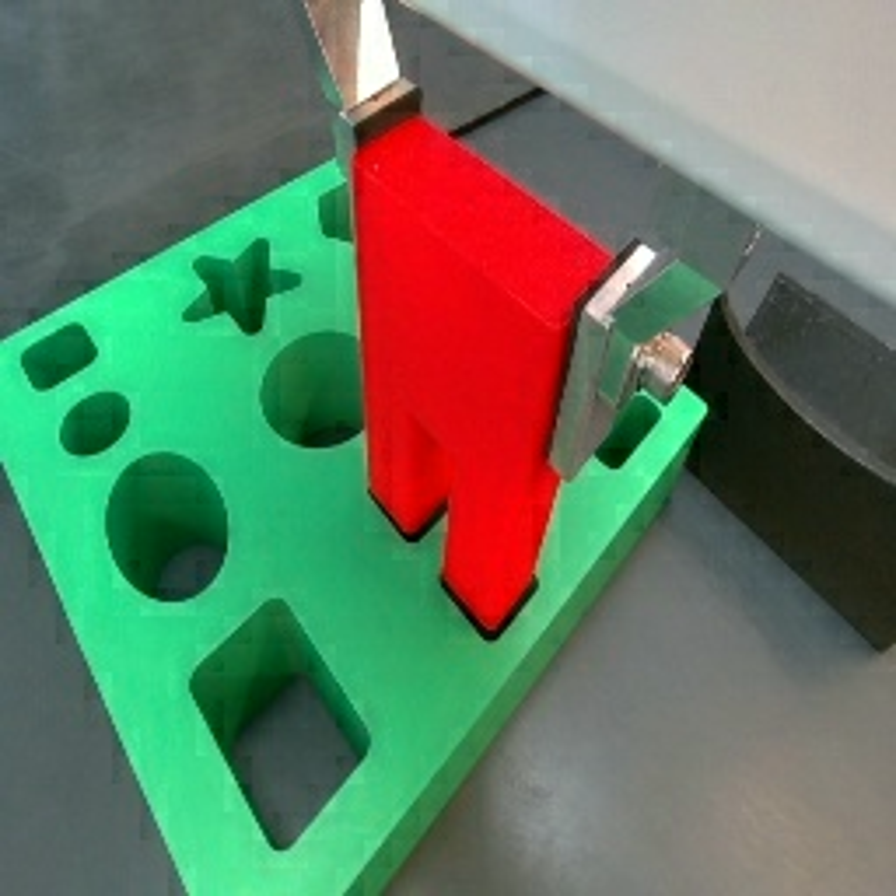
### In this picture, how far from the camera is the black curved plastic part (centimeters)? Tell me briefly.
Approximately 23.5 cm.

